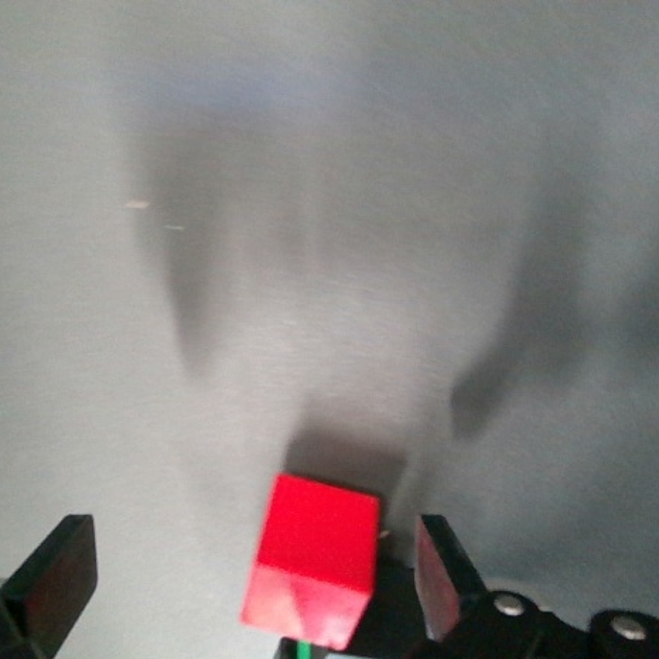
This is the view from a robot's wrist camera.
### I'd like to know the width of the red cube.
3.4 centimeters

